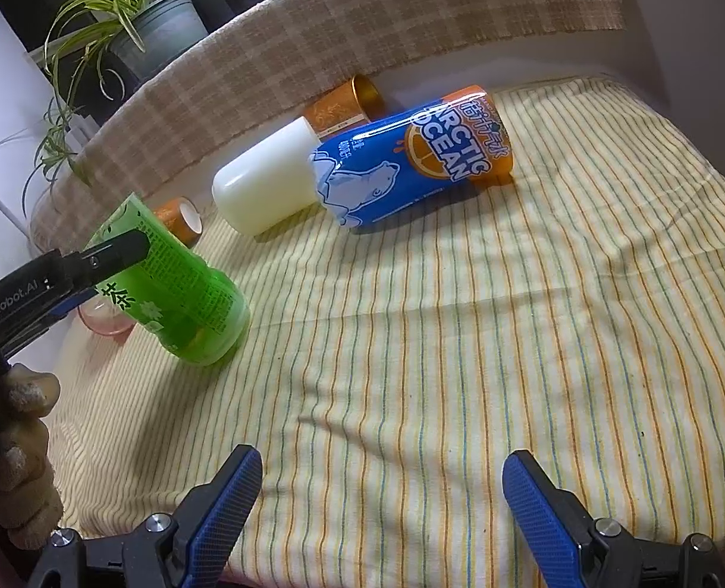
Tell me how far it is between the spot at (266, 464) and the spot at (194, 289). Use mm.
About 112 mm.
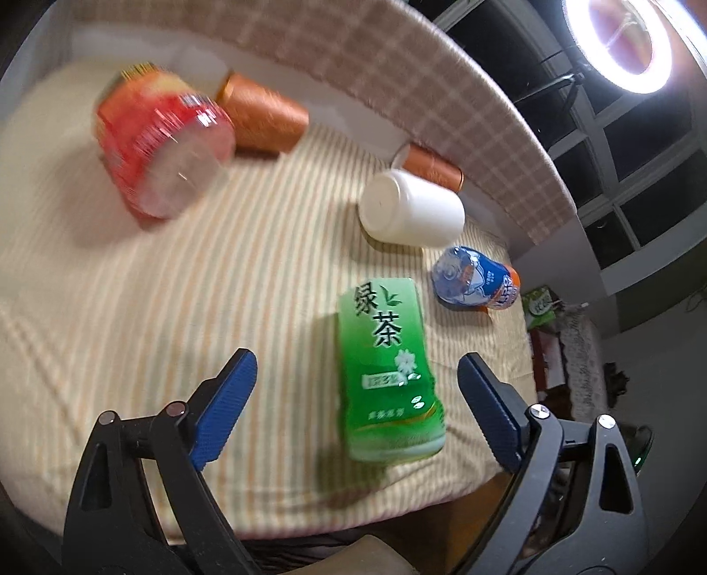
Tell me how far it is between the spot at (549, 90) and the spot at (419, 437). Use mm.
About 510 mm.
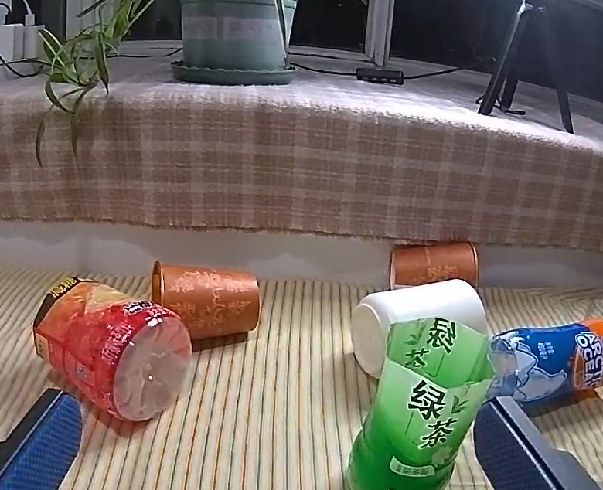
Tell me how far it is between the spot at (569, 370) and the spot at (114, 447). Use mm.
About 354 mm.
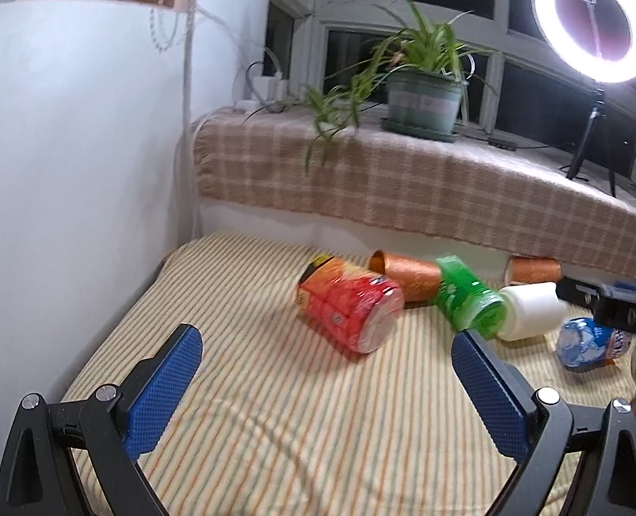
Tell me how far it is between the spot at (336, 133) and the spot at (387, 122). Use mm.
About 137 mm.
